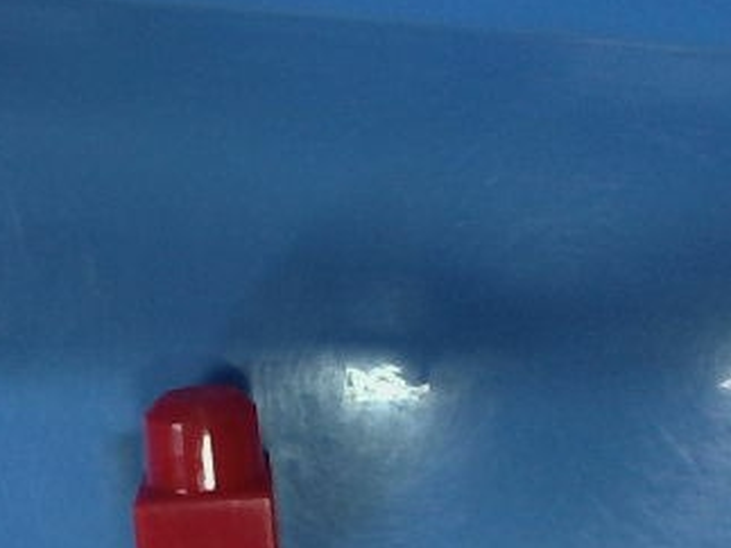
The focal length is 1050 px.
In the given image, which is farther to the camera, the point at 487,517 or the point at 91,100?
the point at 487,517

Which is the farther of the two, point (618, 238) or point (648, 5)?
point (618, 238)

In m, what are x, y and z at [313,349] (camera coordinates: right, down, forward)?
(-0.013, 0.018, 0.252)

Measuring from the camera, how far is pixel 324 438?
0.256 metres

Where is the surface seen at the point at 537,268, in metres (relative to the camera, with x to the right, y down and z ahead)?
(0.040, -0.001, 0.255)

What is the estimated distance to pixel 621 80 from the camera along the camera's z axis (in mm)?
250

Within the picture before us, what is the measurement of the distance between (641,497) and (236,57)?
144 mm

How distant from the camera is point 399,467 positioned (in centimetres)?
25.8

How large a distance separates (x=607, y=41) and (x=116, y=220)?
0.121 metres

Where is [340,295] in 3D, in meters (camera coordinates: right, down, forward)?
(-0.006, 0.005, 0.251)

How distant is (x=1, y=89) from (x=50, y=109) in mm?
13

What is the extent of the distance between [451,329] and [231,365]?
0.053m

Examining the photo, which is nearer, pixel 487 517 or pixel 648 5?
pixel 648 5

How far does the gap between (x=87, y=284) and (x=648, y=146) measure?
13.6cm

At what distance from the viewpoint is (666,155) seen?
25.4cm

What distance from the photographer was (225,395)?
24.0 centimetres

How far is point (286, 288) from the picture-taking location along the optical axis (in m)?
0.250

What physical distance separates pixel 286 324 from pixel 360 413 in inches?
1.12

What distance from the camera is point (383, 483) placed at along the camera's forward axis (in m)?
0.258

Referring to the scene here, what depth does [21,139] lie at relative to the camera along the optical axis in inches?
9.42

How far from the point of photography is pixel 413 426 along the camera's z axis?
0.844 ft
